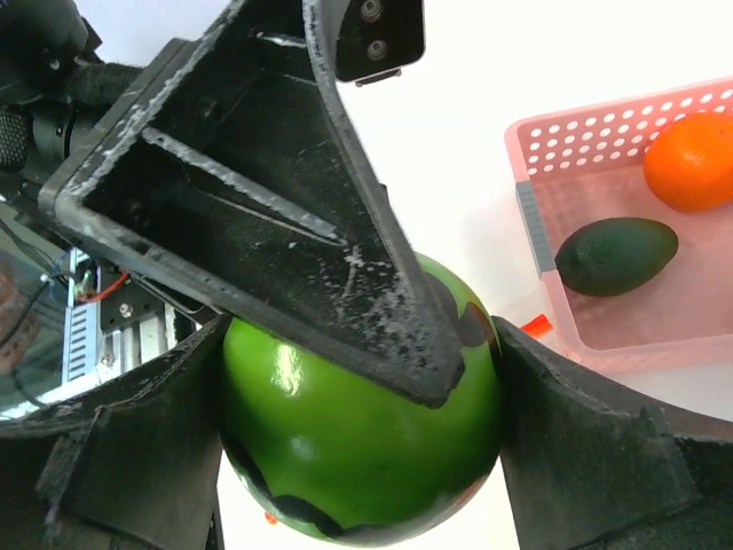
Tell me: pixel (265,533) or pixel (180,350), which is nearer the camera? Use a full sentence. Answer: Depth-wise, of pixel (265,533) and pixel (180,350), the nearer is pixel (180,350).
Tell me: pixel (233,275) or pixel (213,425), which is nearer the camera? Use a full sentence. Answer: Depth-wise, of pixel (233,275) and pixel (213,425), the nearer is pixel (233,275).
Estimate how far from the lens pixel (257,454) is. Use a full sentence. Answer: Pixel (257,454) sits 10.1 cm from the camera.
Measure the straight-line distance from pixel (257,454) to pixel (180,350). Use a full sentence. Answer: Pixel (180,350) lies at a distance from pixel (257,454) of about 3.2 cm.
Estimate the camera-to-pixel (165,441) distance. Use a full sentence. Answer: The estimated depth of pixel (165,441) from the camera is 9.0 cm.
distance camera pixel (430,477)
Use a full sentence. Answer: The z-distance from the camera to pixel (430,477) is 9.6 cm.
